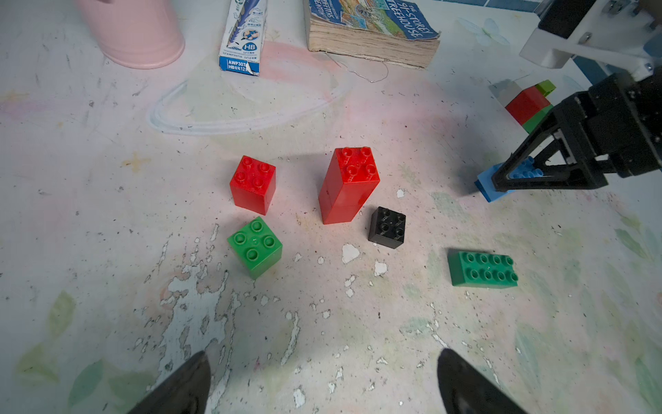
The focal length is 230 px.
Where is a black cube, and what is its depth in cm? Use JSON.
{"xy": [387, 223], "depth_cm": 23.5}
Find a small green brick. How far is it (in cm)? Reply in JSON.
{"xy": [256, 245], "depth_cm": 18.7}
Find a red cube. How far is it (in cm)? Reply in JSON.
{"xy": [253, 180], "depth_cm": 20.3}
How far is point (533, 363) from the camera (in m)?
0.240
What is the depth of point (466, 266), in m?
0.242
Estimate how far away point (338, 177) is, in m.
0.191
